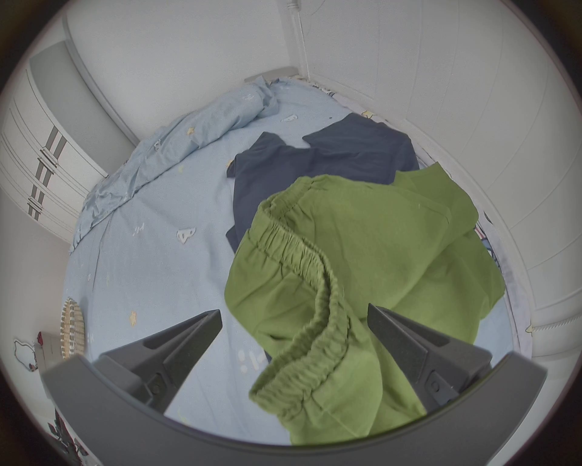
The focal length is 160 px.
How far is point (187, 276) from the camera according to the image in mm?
245

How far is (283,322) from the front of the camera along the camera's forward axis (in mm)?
133

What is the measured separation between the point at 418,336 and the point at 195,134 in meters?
0.637

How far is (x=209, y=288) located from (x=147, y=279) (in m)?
0.180

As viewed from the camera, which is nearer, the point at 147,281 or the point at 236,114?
the point at 147,281

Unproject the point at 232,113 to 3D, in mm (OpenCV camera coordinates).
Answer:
(-185, -389, 416)

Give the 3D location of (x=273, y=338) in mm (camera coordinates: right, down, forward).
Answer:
(-15, 100, 133)

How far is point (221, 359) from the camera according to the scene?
0.576 feet

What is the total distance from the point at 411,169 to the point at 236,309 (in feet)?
1.218

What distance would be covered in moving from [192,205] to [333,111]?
477 mm

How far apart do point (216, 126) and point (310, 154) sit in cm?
36.3

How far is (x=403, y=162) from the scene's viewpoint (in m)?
0.256

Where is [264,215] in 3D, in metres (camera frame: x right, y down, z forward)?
(-0.027, -0.018, 0.163)

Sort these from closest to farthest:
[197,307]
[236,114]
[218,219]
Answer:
1. [197,307]
2. [218,219]
3. [236,114]

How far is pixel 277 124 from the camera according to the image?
408 mm

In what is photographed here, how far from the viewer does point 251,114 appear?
41.8 centimetres

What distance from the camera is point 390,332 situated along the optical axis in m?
0.063

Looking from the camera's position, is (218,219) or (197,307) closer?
(197,307)

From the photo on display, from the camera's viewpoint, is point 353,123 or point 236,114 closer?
point 353,123

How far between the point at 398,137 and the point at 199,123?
0.591 metres

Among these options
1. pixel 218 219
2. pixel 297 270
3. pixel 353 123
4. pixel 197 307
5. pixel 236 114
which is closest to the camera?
pixel 297 270

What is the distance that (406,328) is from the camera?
0.056 metres

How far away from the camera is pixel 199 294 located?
8.92 inches
